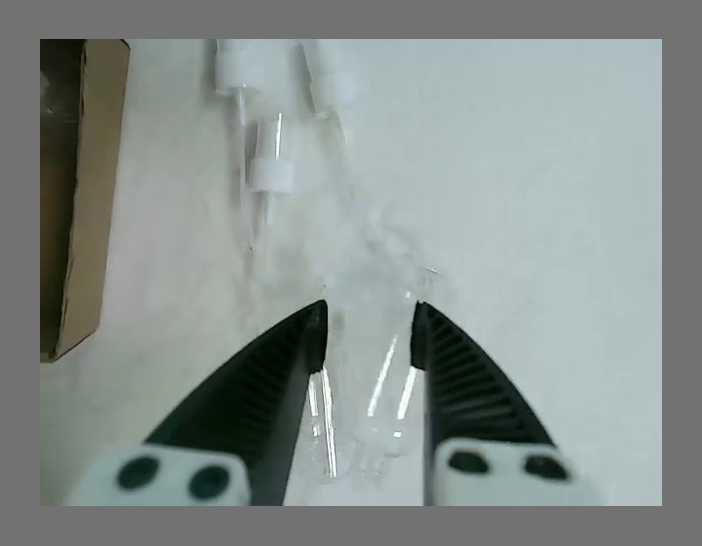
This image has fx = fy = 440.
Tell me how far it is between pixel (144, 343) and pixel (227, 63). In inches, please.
6.1
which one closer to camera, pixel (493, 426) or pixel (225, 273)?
pixel (493, 426)
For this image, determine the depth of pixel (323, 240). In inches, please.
10.1
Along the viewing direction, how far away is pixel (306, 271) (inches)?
10.1
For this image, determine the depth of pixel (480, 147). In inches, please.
10.4
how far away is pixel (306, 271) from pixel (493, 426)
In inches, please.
7.1
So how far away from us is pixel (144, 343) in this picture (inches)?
9.7
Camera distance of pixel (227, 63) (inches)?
8.9
